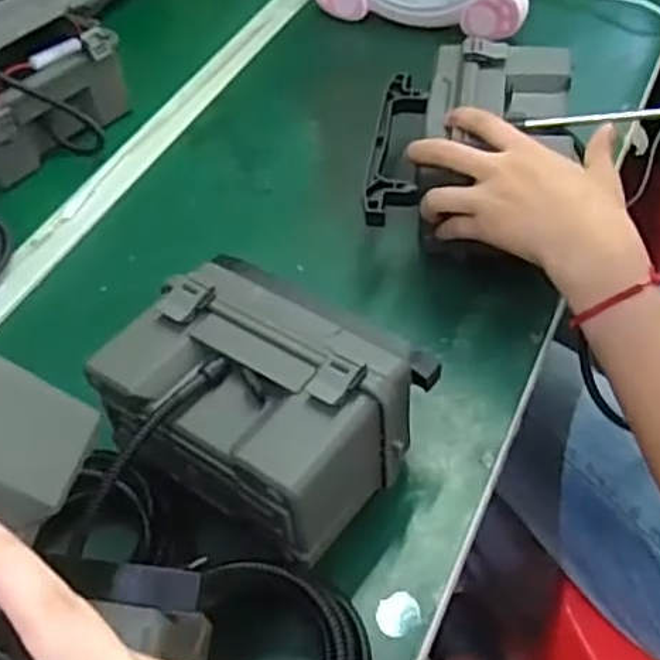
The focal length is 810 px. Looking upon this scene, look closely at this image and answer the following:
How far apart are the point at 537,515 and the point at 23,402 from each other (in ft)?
1.690

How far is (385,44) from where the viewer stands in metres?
0.862

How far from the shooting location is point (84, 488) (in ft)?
1.441

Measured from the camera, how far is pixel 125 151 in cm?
76.2

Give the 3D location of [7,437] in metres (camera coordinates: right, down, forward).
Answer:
(-0.113, 0.038, 0.294)

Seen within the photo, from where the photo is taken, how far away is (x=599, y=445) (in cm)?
65.3

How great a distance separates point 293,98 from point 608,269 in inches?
16.59

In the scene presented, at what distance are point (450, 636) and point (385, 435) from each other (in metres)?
0.597

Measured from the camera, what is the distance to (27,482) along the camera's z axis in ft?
0.968

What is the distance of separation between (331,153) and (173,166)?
143 millimetres

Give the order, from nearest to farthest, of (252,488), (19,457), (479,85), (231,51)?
(19,457), (252,488), (479,85), (231,51)

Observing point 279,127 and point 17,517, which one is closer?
point 17,517

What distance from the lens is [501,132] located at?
53.6 cm

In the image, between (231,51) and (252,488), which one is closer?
(252,488)

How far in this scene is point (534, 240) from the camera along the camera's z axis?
0.500 meters

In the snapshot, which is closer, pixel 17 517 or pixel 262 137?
pixel 17 517

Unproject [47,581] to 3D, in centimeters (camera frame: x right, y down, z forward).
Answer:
(-8.4, 7.5, 24.8)

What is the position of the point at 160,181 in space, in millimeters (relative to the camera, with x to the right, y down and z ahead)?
(-150, -132, 728)

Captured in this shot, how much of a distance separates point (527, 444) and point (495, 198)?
0.261m

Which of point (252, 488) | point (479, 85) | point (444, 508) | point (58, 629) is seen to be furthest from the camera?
point (479, 85)

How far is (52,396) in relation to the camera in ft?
1.004

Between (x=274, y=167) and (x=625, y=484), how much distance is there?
398mm

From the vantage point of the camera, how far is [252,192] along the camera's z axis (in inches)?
27.93
